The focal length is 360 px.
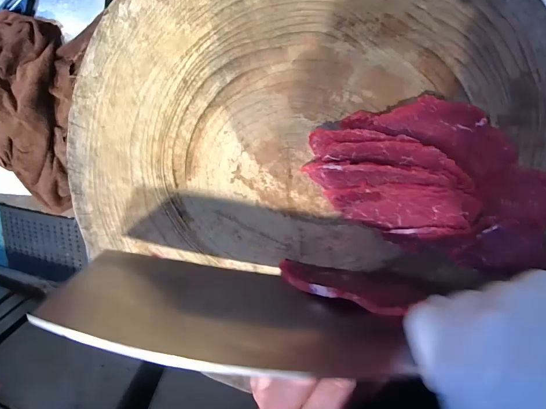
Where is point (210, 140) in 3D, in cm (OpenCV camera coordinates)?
(-4.1, -4.1, 22.6)

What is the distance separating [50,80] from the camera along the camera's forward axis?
292 mm

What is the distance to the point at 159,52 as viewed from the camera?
0.689 ft

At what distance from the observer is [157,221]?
243 mm

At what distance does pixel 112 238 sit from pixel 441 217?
23.1 cm

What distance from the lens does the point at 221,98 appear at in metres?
0.22

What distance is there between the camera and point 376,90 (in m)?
0.21

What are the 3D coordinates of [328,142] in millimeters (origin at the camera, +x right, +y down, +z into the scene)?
(34, -37, 210)

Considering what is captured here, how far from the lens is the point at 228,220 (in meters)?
0.24

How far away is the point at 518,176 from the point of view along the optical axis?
8.52 inches

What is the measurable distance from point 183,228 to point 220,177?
0.05 m

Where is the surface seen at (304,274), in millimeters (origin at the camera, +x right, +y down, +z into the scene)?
(20, 47, 234)

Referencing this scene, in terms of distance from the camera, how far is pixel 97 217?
243 millimetres

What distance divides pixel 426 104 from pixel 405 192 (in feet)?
0.19

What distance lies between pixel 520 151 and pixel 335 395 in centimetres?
21.3

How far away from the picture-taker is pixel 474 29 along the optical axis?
19.5 centimetres

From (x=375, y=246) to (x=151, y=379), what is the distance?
3.043ft

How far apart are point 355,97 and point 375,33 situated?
0.148ft
